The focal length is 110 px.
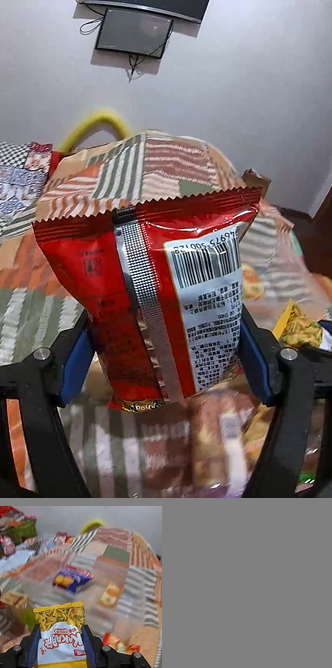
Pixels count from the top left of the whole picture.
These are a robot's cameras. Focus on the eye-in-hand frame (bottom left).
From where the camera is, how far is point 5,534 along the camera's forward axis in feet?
4.02

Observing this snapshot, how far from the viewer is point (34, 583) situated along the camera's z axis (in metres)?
0.21

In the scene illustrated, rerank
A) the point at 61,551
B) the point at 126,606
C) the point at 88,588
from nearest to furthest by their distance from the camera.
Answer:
1. the point at 126,606
2. the point at 88,588
3. the point at 61,551

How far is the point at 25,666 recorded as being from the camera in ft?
0.17

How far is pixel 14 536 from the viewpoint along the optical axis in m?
1.24

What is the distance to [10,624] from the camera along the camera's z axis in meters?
0.20

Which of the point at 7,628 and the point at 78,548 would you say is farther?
the point at 78,548

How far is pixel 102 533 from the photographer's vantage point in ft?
1.78

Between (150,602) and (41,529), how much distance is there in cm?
186.7

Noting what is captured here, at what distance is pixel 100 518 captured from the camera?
124.8 centimetres

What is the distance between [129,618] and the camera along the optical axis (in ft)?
0.75

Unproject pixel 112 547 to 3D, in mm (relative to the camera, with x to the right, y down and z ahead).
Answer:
(147, -184, 465)

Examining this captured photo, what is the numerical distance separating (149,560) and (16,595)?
537 mm

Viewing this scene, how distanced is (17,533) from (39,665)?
1627 mm

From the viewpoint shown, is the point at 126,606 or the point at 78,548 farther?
the point at 78,548

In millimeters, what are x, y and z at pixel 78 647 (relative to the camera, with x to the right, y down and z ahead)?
(0, 58, 95)

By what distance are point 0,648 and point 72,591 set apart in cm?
20.8
